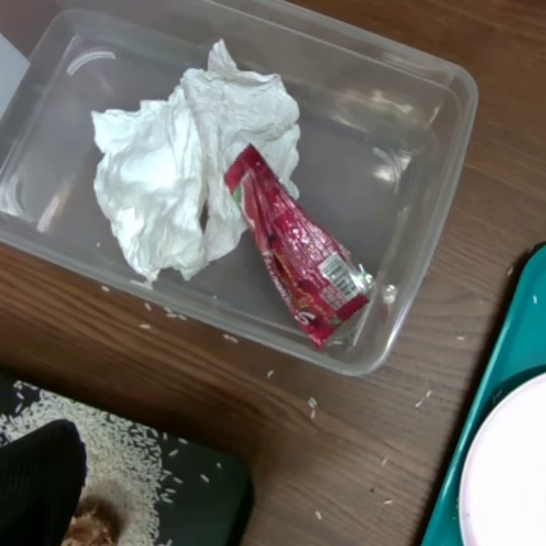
[request] How far ahead of your fingertips is the red wrapper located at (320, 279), counting only the way the gripper faces?
1) 23.7 cm
2) 46.5 cm
[reply] 1)
